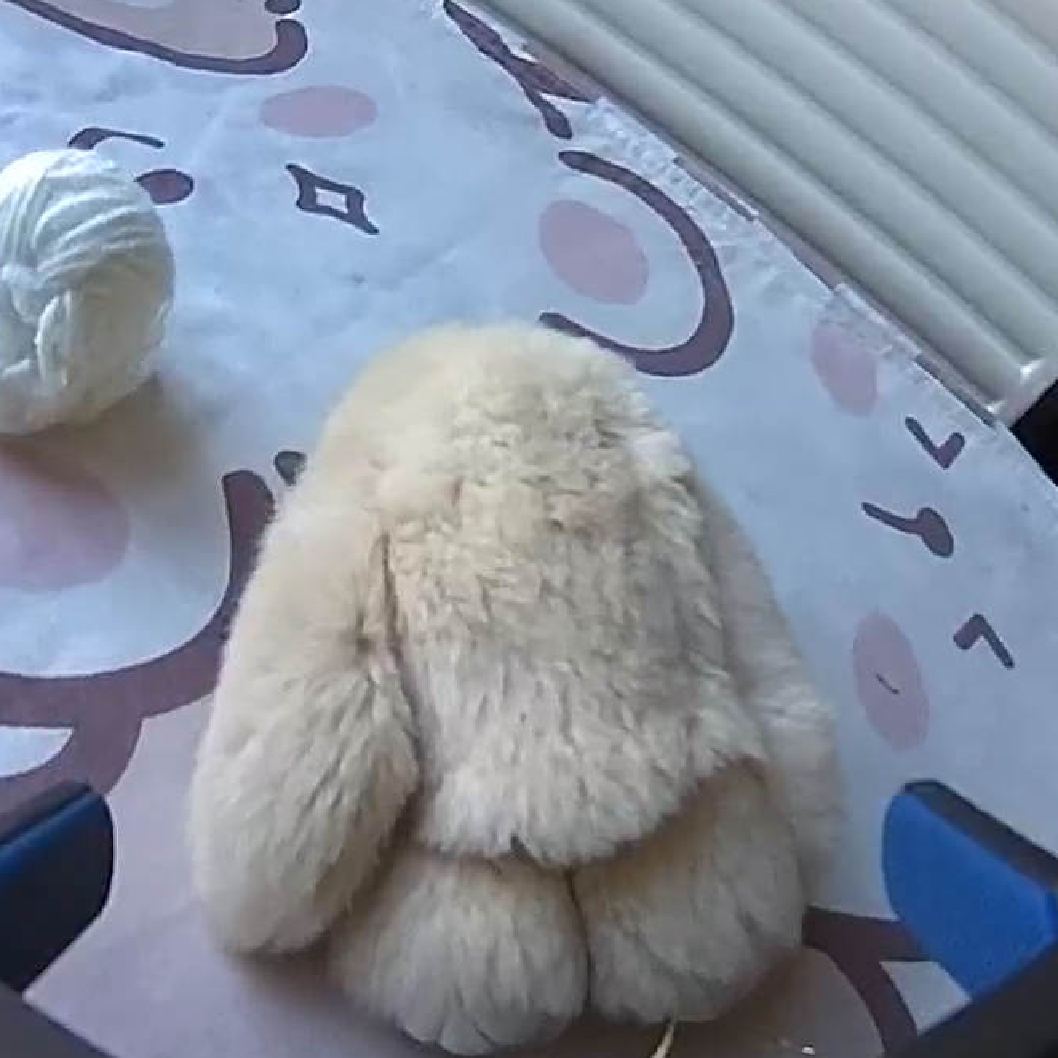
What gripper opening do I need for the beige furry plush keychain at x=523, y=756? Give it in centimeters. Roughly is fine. 12 centimeters
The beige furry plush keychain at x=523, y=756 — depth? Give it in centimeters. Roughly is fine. The beige furry plush keychain at x=523, y=756 sits about 19 centimeters away.
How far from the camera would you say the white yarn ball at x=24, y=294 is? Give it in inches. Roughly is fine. Looks like 9 inches.
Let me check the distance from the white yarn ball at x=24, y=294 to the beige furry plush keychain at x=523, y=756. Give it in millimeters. 137 millimeters or so.
